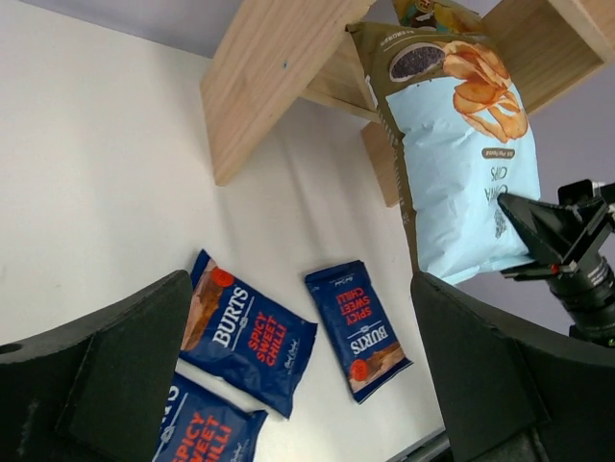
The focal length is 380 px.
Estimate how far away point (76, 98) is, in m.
0.48
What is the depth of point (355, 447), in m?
0.50
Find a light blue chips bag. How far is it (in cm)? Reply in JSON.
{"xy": [454, 115], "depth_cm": 31.0}
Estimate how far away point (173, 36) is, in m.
0.62
